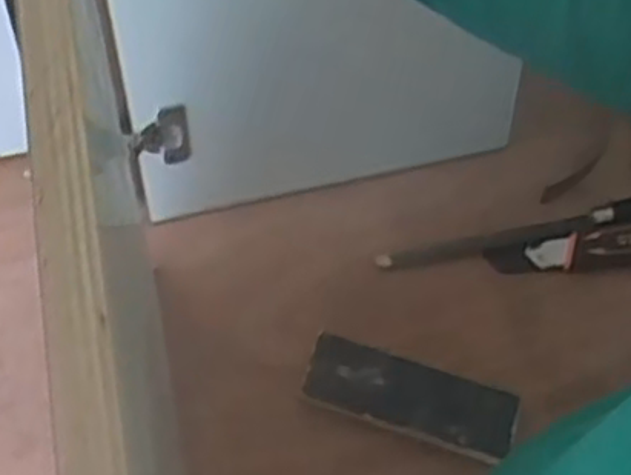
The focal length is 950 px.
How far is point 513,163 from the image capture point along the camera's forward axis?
2.888 feet

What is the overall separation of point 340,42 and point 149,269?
0.896 feet

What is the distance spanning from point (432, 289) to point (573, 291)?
5.05 inches

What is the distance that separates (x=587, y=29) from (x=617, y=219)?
1.513ft

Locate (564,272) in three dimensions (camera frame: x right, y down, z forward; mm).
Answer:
(224, 31, 851)

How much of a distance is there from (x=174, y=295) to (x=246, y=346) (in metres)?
0.07

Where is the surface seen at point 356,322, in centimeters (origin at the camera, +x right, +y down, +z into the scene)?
(3.6, 7.1, 80.9)

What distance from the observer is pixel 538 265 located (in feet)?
2.80

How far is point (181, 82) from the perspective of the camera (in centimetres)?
73.6

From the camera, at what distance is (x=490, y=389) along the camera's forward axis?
2.594ft

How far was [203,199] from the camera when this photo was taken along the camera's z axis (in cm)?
85.2

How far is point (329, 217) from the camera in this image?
0.85m

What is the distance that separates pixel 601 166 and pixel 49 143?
2.107 feet

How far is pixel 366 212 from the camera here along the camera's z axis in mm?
862

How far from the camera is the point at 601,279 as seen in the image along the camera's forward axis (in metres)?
0.85

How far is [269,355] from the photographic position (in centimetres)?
80.9

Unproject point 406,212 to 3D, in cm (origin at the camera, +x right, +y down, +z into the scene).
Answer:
(8.3, -2.3, 86.7)
